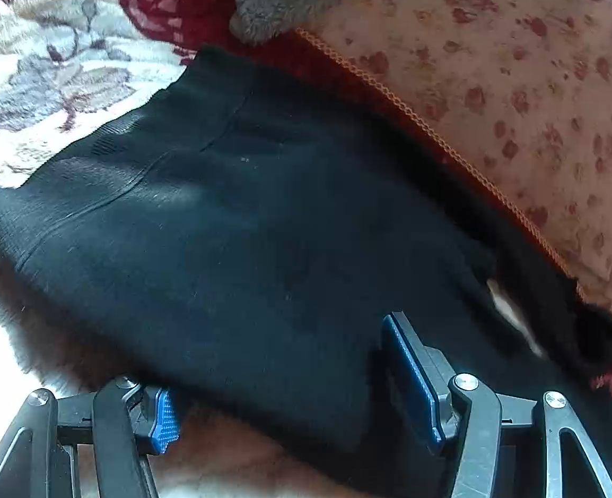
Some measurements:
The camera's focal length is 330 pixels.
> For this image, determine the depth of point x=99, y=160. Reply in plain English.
Relative to the camera, point x=99, y=160 sits at a depth of 12.8 cm.
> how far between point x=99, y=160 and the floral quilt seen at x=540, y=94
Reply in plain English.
In the real scene, point x=99, y=160 and the floral quilt seen at x=540, y=94 are separated by 42.3 cm, point to point.
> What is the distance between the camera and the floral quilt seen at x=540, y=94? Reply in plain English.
The estimated depth of the floral quilt seen at x=540, y=94 from the camera is 27.6 cm.
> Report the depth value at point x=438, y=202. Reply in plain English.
Point x=438, y=202 sits 23.9 cm from the camera.
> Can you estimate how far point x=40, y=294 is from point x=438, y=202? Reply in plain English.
distance from point x=438, y=202 to point x=40, y=294 is roughly 25.3 cm
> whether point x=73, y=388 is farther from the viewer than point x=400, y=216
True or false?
False
